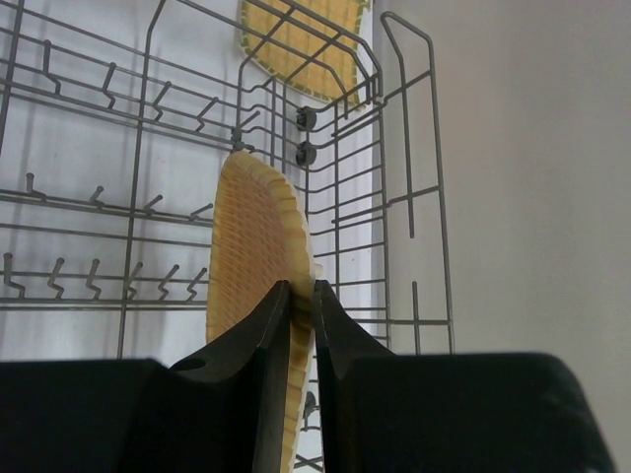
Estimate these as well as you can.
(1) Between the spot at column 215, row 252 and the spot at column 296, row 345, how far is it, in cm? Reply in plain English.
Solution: Straight-line distance, the spot at column 296, row 345 to the spot at column 215, row 252: 14.2 centimeters.
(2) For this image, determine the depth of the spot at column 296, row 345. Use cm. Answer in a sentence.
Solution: In this image, the depth of the spot at column 296, row 345 is roughly 13.7 centimeters.
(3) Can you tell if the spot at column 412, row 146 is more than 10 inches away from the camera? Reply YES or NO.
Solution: YES
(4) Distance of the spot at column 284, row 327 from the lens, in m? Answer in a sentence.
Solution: In this image, the depth of the spot at column 284, row 327 is roughly 0.117 meters.
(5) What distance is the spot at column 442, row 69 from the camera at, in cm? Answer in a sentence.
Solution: In camera coordinates, the spot at column 442, row 69 has a depth of 61.0 centimeters.
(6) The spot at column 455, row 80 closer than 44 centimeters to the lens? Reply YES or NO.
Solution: NO
